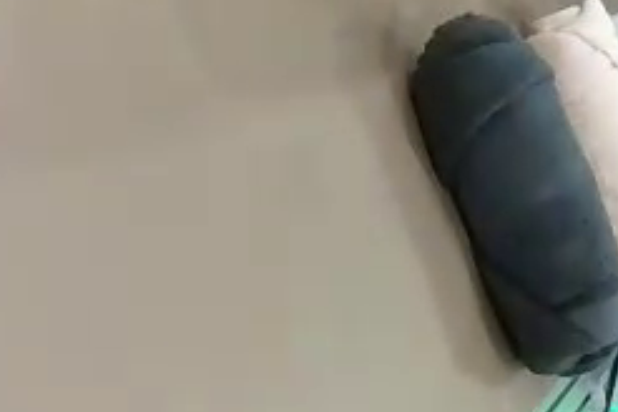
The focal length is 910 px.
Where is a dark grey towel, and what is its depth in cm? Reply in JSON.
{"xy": [508, 159], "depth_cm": 48.6}
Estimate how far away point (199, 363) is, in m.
0.327
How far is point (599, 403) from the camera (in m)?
0.999
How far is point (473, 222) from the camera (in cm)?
51.2
